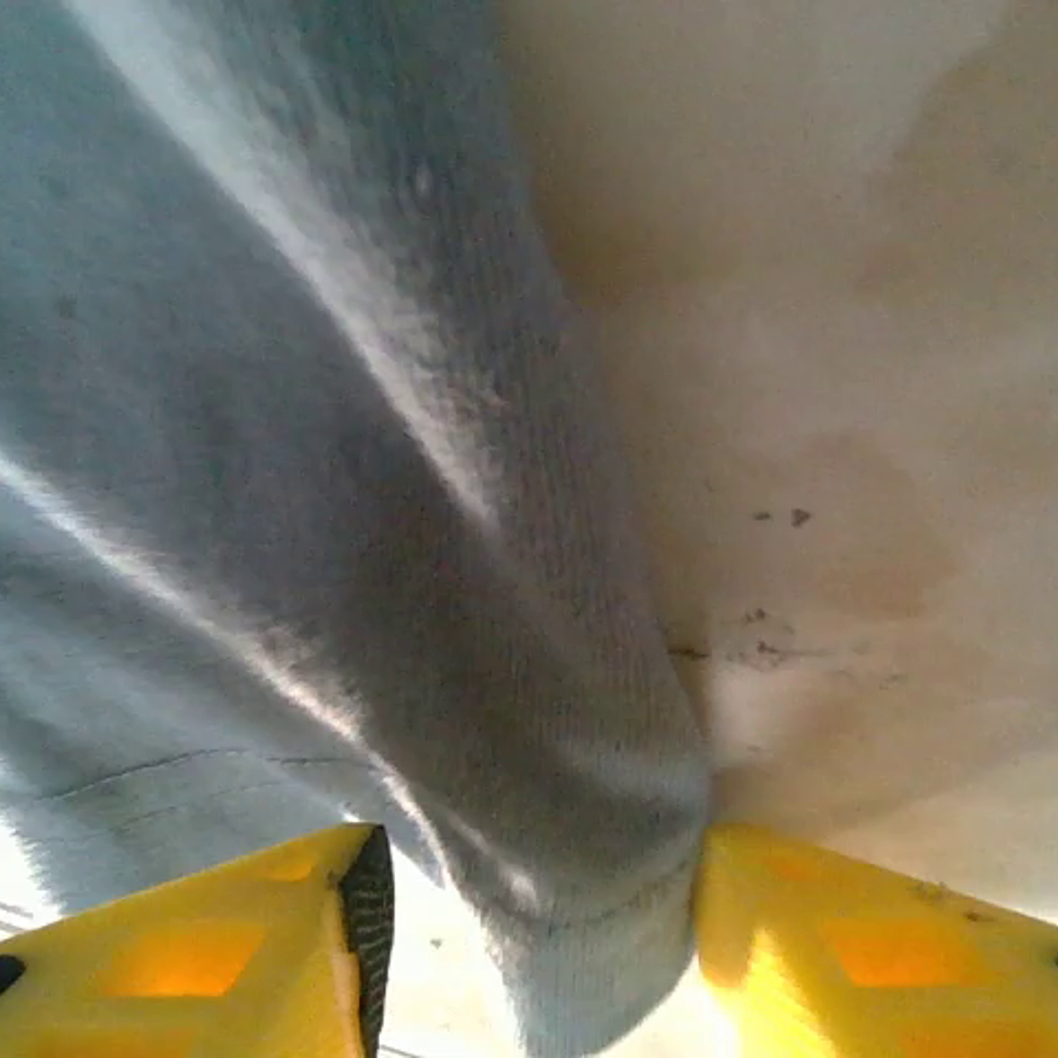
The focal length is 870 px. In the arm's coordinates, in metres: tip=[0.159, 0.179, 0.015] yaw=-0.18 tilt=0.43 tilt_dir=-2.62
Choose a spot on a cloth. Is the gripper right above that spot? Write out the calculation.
Cloth: pixel (234, 549)
Going straight down, the gripper lands at: (541, 866)
Offset right in the picture ≈ -0.028 m
Offset up in the picture ≈ 0.040 m
Picture right, in the arm's axes = (cos(yaw), sin(yaw)) = (cos(-0.18), sin(-0.18)) = (0.984, -0.179)
Picture up, in the arm's axes = (-sin(yaw), cos(yaw)) = (0.179, 0.984)
Move = offset right * picture right + offset up * picture up = -0.028 * (0.984, -0.179) + 0.040 * (0.179, 0.984) = (-0.020, 0.044) m
Target = tip + move = (0.159, 0.179) + (-0.020, 0.044) = (0.139, 0.223) m
Length of the move = sqrt((-0.020)^2 + 0.044^2) = 0.048 m
Lined up (within 0.02 m)? 0.048 >= 0.02, so no
